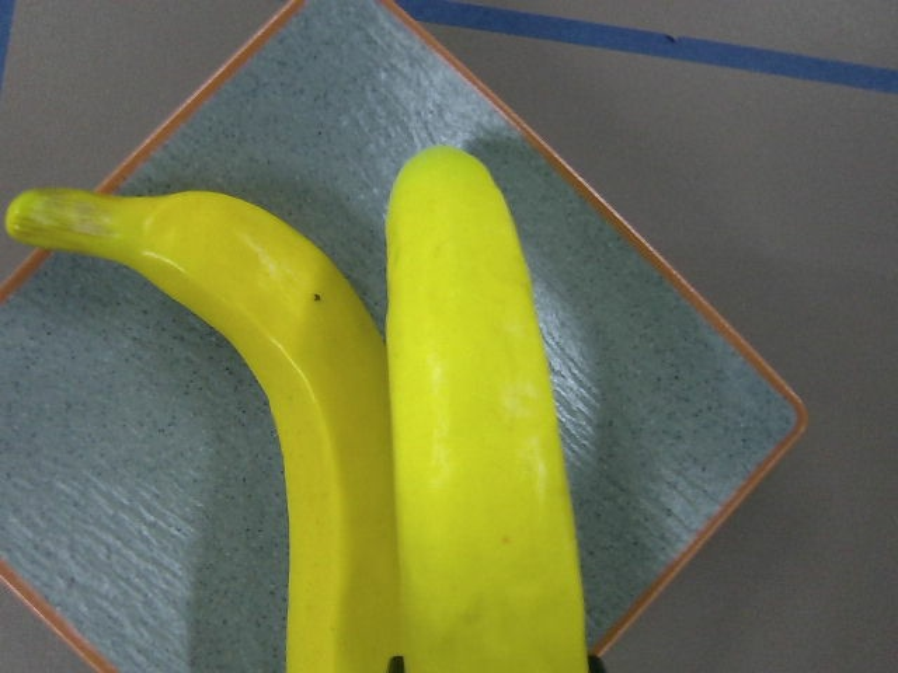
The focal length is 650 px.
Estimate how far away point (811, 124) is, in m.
0.28
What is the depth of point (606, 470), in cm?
21.3
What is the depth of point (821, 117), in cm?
27.5
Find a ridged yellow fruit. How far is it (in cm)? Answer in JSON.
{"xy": [491, 592], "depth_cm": 11.8}
